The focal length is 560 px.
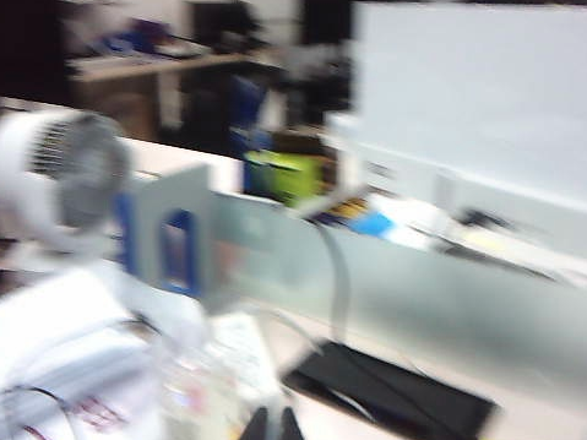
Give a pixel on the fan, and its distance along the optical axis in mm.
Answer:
[59, 175], 903 mm

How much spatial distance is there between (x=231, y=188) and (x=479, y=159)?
70.2 centimetres

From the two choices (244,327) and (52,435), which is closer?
(52,435)

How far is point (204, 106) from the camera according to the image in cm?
371.7

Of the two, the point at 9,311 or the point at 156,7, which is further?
the point at 156,7

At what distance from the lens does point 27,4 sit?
1.28 metres

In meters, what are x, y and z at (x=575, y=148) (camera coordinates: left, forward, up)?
(-0.356, 0.684, 0.090)

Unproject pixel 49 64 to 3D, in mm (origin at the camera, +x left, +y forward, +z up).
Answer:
(553, 1294, 355)

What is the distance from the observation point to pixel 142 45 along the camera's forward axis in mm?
3865

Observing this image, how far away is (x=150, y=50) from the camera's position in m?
3.86

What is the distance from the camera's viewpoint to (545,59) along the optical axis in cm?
67.8

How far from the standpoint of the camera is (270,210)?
846mm

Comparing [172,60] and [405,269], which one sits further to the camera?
[172,60]

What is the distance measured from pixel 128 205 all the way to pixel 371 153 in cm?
42.4

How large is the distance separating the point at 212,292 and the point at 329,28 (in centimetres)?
306.6

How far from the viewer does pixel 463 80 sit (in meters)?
0.78

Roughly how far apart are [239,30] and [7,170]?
360.4cm

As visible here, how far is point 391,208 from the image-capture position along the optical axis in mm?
1156
